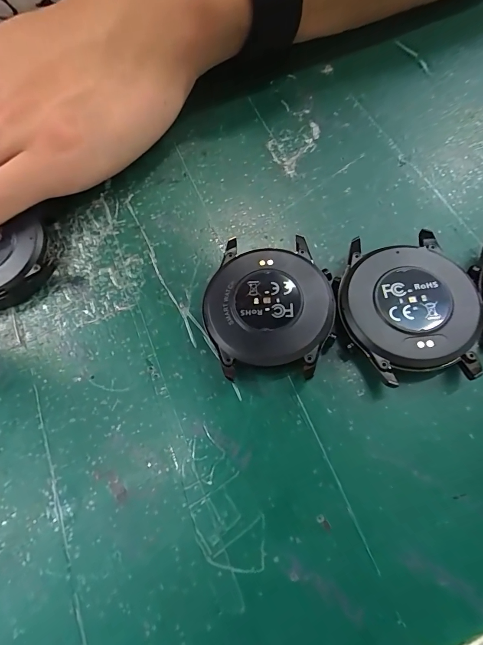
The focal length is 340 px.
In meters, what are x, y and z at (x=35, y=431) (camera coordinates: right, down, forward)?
(-0.071, 0.038, 0.116)

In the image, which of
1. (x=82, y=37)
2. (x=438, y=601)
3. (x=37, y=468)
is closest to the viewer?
(x=438, y=601)

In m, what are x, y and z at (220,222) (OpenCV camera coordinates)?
(-0.009, -0.042, 0.141)

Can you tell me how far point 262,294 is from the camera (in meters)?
0.114

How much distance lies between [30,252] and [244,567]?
13.4 centimetres

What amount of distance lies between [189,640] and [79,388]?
0.269 ft

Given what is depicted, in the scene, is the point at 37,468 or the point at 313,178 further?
the point at 313,178

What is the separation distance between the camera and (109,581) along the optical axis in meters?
0.098

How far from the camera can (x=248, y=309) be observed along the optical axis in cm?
11.3

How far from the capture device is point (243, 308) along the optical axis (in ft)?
0.372

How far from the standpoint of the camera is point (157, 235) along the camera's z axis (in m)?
0.143

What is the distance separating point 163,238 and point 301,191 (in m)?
0.063

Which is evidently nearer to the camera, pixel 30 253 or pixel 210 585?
pixel 210 585

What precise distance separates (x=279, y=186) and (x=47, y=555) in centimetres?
15.7

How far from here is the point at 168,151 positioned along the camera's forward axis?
16.0 centimetres

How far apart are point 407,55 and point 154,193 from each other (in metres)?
0.147

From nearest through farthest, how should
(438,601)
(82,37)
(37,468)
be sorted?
(438,601) < (37,468) < (82,37)

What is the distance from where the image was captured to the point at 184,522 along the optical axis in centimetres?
10.2

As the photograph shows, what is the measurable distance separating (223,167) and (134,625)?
167mm

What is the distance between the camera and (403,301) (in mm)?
109

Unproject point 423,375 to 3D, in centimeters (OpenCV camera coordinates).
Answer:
(5.8, 1.7, 10.7)

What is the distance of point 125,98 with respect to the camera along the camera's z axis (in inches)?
5.38

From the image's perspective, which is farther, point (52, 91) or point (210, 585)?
point (52, 91)
